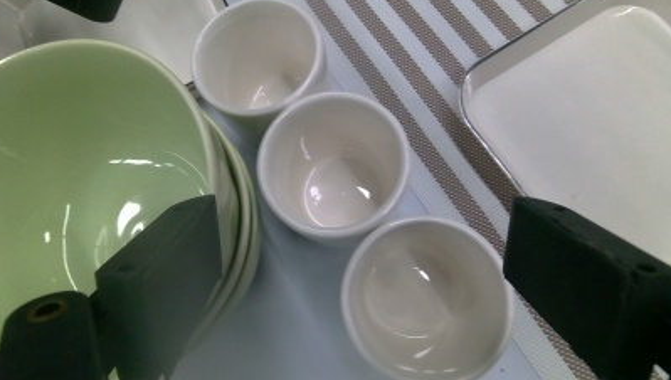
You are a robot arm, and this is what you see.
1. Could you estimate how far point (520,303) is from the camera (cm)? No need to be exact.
19
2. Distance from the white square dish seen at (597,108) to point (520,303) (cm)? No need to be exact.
12
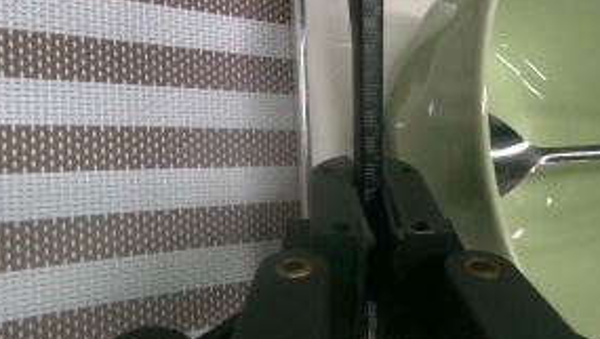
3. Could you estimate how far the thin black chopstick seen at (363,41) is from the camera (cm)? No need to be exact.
9
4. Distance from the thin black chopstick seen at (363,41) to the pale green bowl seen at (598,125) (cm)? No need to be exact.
13
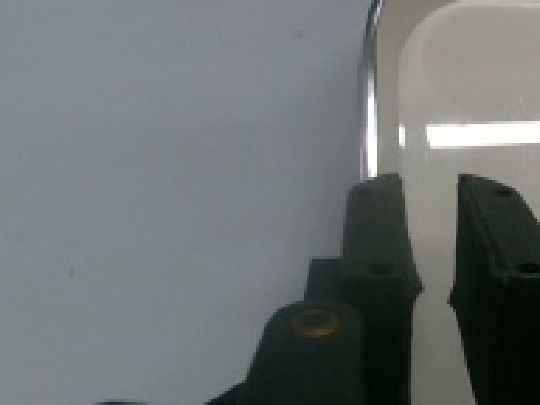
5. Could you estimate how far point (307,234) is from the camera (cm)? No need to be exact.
14
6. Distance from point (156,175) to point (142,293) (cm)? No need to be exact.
3
